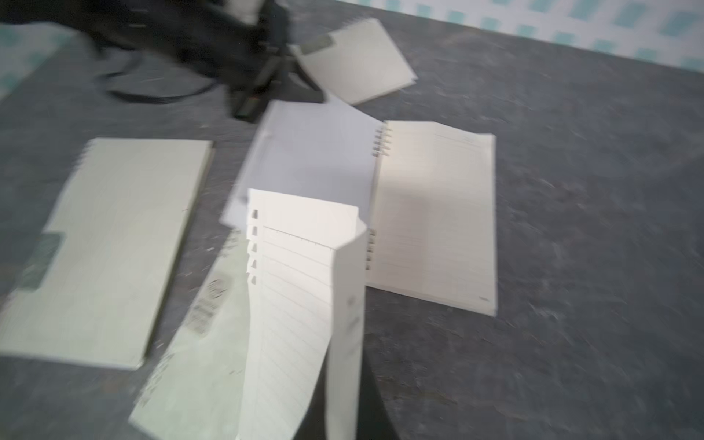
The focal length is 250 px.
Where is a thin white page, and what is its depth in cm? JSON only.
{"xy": [433, 255], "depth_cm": 28.8}
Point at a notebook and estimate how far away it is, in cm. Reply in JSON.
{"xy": [81, 304], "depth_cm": 28.3}
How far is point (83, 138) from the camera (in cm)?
38.4
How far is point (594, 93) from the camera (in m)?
0.369
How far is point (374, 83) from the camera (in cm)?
39.6
